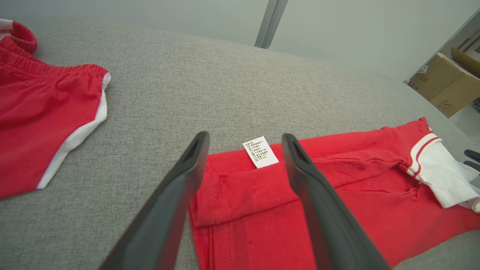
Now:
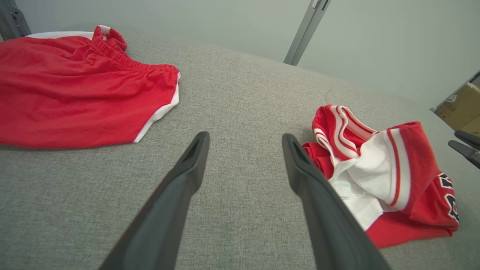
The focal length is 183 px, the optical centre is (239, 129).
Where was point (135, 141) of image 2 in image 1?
[40, 187]
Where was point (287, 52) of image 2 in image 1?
[257, 33]
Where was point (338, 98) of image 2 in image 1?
[316, 83]
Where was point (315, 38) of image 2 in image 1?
[286, 15]
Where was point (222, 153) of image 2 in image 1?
hidden
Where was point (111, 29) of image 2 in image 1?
[15, 22]
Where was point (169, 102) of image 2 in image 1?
[92, 118]
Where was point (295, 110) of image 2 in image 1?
[267, 105]
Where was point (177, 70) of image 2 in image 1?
[105, 71]
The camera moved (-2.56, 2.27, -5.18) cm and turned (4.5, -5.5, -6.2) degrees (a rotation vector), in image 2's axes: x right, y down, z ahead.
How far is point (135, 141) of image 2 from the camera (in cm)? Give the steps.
Same point in image 1: (40, 187)
Lens distortion: too large to triangulate
Depth by eye ≈ 17.6 cm
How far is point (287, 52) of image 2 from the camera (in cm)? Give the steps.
Same point in image 1: (257, 33)
Lens distortion: small
Without the rotation = (257, 33) rotated by (-4.5, 5.5, 6.2) degrees = (283, 53)
Parallax in x = 283 - 287 = -4 px, too small to triangulate
Depth by eye ≈ 71.3 cm
